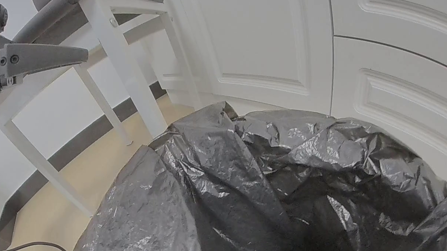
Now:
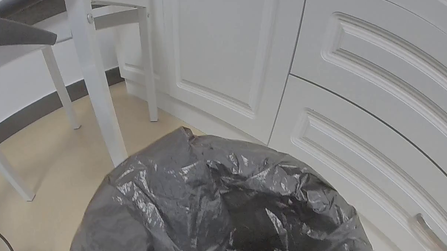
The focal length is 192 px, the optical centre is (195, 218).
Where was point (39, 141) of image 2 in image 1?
[96, 162]
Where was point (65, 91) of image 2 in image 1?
[112, 112]
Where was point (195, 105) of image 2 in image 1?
[242, 97]
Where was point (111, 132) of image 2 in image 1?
[161, 133]
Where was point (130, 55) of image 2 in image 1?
[166, 65]
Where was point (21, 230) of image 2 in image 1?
hidden
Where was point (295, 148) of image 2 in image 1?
[362, 118]
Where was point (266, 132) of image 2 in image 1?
[325, 106]
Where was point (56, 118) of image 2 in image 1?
[110, 138]
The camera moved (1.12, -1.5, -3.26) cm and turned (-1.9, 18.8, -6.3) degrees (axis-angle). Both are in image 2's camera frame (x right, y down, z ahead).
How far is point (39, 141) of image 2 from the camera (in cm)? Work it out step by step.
Match in image 1: (96, 162)
Lens distortion: too large to triangulate
Depth: about 61.7 cm
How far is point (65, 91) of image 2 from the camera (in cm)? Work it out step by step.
Match in image 1: (112, 112)
Lens distortion: too large to triangulate
Depth: about 52.7 cm
